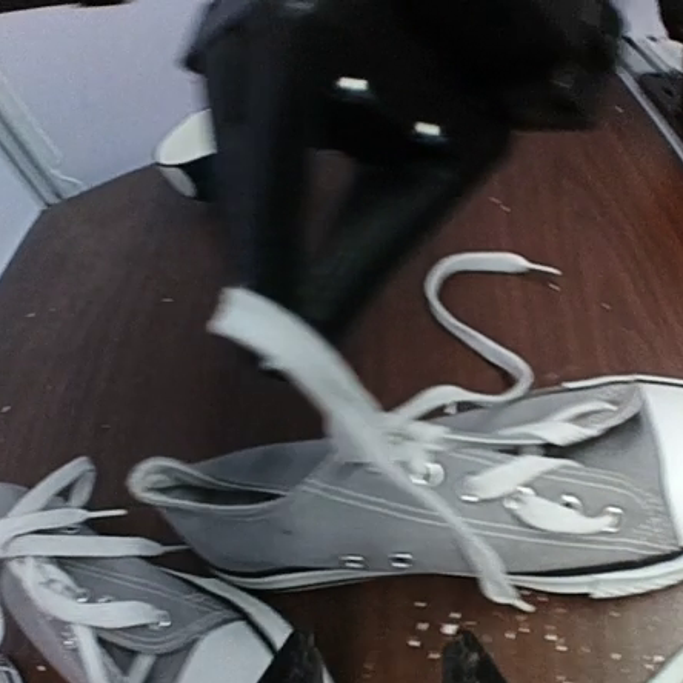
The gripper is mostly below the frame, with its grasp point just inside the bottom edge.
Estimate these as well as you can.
(1) How far do the arm's fingertips sit from the grey shoe at 166,649? Use a full sentence.
Solution: Distance from the claw tips to the grey shoe at 166,649 is estimated at 12 centimetres.
